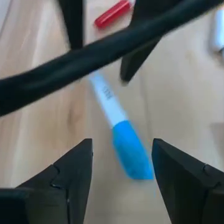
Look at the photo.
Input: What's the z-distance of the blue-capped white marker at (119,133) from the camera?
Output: 0.125 meters
